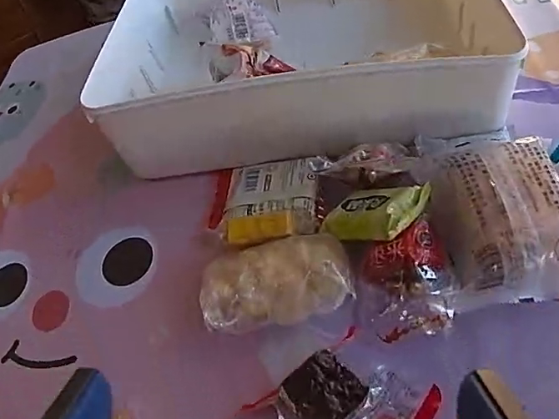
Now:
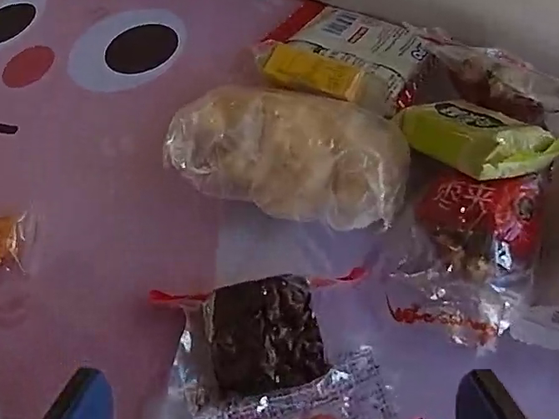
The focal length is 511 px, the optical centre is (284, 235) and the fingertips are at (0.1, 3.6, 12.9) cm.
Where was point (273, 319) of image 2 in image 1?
[322, 380]
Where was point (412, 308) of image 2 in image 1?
[393, 331]
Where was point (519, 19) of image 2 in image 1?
[365, 114]
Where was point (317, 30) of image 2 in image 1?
[240, 193]
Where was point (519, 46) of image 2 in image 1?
[373, 132]
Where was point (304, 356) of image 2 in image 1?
[351, 389]
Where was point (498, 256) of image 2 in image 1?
[425, 274]
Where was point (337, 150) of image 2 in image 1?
[306, 271]
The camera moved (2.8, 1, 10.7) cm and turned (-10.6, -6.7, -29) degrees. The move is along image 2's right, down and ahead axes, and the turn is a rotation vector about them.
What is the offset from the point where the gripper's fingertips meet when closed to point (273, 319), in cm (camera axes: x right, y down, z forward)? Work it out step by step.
Same point in image 1: (322, 380)
Lens distortion: small
Corrected for the turn = (322, 380) rotated by (10.6, 6.7, 29) degrees = (328, 301)
Shift in x = 328 - 273 = 55 px
Pixels from centre = 328 - 284 = 44 px
Depth = (focal length * move right - pixels from centre * move ahead) / shift = (511 * 2.8 - 44 * 10.7) / 55 = (1430.8 - 470.8) / 55 = 960 / 55 = 17.5 cm
Right of the camera = (x - centre x) * depth / focal length = (273 - 284) * 17.5 / 511 = -0.4 cm
Down from the camera = (y - centre y) * depth / focal length = (319 - 235) * 17.5 / 511 = 2.9 cm
Offset = (right, down, depth) - fingertips = (-0.4, 2.9, 17.5) - (0.1, 3.6, 12.9) = (-0.5, -0.7, 4.6) cm
Between the fingers? no
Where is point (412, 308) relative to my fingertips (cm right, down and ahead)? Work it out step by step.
Same point in image 1: (393, 331)
Lens distortion: too large to triangulate
Depth by eye ≈ 18.5 cm
Right of the camera ≈ 4.8 cm
Down from the camera ≈ 2.7 cm
Offset = (right, down, depth) - fingertips = (4.8, 2.7, 18.5) - (0.1, 3.6, 12.9) = (4.7, -0.9, 5.6) cm
Between the fingers? no
